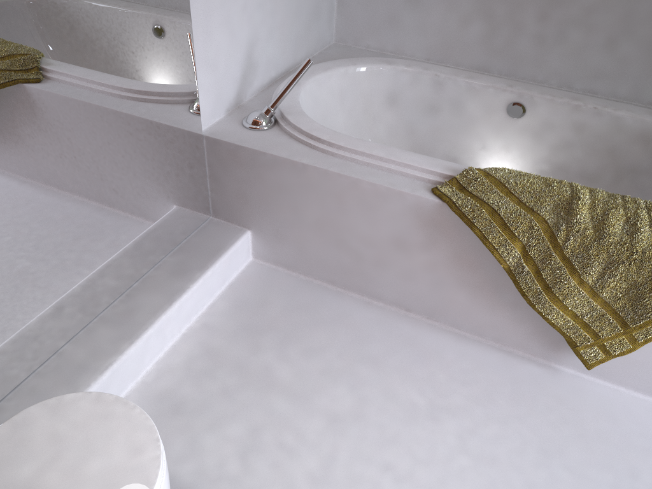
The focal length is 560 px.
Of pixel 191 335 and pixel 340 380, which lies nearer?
pixel 340 380

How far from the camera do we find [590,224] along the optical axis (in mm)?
1459

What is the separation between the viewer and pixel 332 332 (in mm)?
1780

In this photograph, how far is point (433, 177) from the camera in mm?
1644

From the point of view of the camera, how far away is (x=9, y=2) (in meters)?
1.09

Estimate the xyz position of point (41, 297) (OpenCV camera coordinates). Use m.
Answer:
(-0.70, 0.13, 1.39)

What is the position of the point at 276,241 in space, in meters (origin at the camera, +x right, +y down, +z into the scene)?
(-0.17, -0.01, 1.94)

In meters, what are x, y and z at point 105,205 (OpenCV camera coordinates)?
(-0.59, -0.10, 1.50)

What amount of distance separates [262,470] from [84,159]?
2.90ft

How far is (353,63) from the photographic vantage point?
2.30 m

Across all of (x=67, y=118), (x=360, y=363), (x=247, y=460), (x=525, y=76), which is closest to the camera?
(x=67, y=118)

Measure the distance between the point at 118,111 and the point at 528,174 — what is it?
1.12 metres

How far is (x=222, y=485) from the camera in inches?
53.8

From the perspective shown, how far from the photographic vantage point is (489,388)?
5.36 feet

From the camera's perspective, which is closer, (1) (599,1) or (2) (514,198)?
(2) (514,198)

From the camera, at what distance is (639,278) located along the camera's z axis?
4.64 feet

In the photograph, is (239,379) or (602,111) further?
(602,111)

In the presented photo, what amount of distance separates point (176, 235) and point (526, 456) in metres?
1.23

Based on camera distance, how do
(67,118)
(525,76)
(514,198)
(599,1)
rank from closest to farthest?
(67,118)
(514,198)
(599,1)
(525,76)

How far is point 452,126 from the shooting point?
234 cm

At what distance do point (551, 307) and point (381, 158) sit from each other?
641 mm

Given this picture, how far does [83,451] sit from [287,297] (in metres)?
1.01

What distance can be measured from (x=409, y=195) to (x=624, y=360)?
77cm
